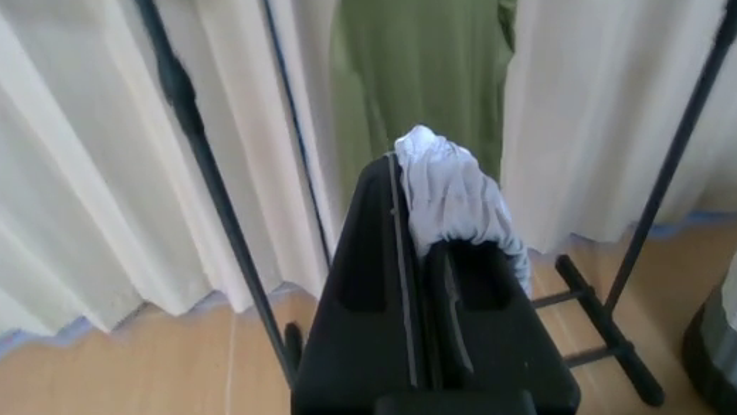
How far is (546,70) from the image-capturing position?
0.895 metres

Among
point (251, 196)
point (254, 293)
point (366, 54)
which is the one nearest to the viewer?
point (366, 54)

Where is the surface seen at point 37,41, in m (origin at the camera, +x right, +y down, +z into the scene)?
(-0.512, -0.257, 0.696)

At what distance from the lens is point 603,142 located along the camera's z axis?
3.355 ft

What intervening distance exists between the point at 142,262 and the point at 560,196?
1.000 m

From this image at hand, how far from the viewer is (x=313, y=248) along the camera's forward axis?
3.564 feet

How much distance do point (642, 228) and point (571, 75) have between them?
330mm

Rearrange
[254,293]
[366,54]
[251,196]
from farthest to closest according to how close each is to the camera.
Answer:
1. [251,196]
2. [254,293]
3. [366,54]

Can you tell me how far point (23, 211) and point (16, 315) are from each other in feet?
1.309

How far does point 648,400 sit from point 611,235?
1.410ft

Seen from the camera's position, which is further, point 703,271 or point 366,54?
point 703,271

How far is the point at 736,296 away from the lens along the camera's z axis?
2.506 ft

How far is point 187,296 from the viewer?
3.895 ft

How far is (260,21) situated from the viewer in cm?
71.4

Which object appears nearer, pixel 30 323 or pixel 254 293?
pixel 254 293

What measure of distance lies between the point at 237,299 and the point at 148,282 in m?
0.218

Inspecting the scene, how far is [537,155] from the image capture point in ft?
3.402

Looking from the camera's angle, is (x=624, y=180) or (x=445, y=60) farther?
(x=624, y=180)

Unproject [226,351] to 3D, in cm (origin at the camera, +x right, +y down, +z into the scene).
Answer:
(-35.4, 36.0, 115.4)

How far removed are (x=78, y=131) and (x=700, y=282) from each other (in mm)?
1465

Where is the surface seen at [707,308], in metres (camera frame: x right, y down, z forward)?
(0.681, 0.202, 0.906)

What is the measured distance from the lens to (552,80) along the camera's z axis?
2.976ft

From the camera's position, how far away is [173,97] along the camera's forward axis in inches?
20.09
